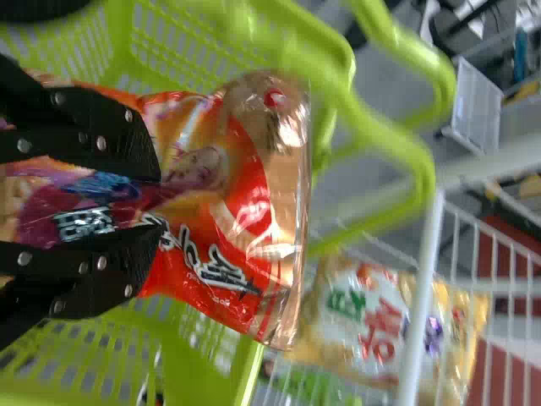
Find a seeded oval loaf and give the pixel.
Not found
Pixel [498, 22] and the yellow snack bag at [380, 325]: which of them is farther from the lens?
pixel [498, 22]
